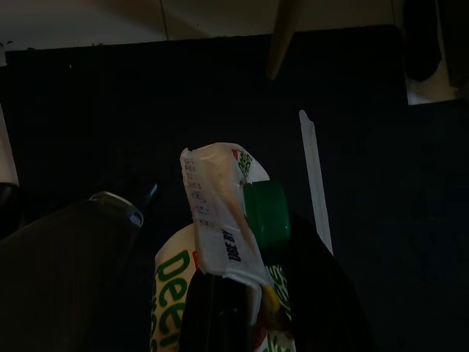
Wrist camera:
Prompt: Work out how far the green cap is from the camera's viewpoint. [cm]
Response: 8.0 cm

Prompt: Measure longest side of the green cap. [cm]
Response: 2.4 cm

